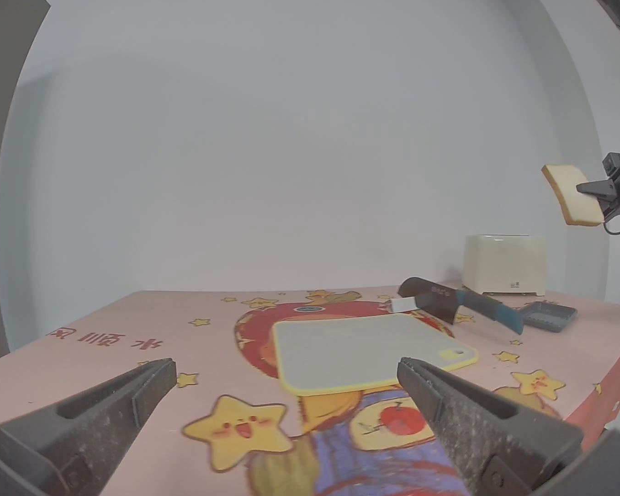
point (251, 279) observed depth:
625 mm
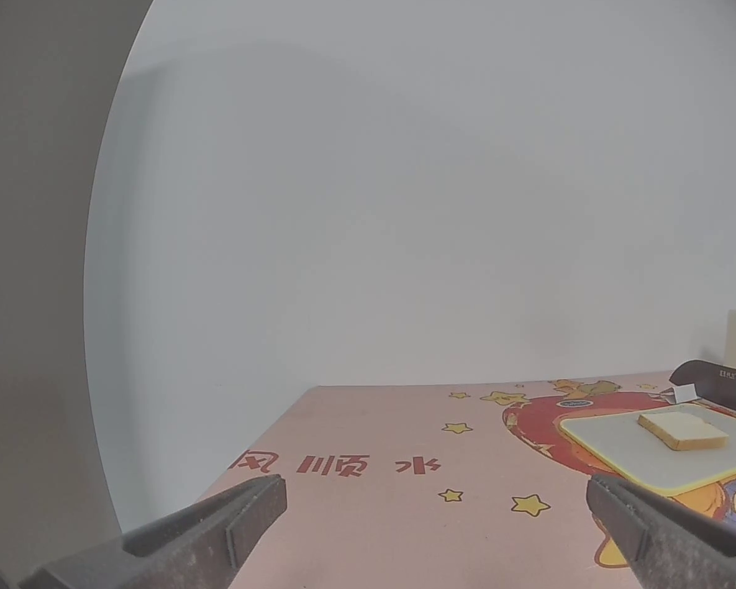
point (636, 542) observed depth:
47 mm
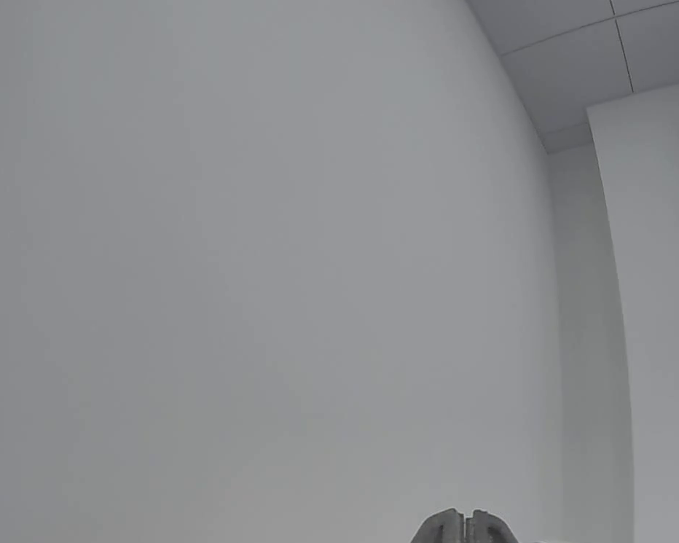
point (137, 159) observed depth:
430 mm
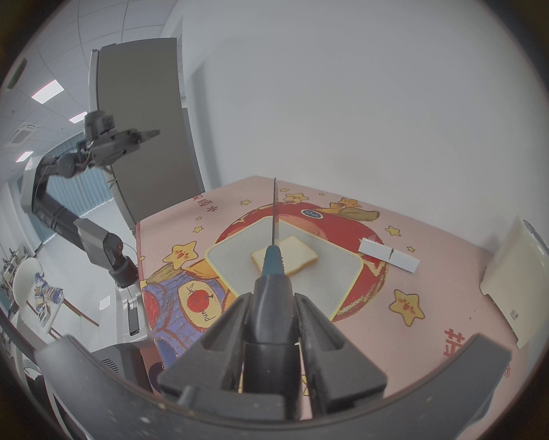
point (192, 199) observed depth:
551 mm
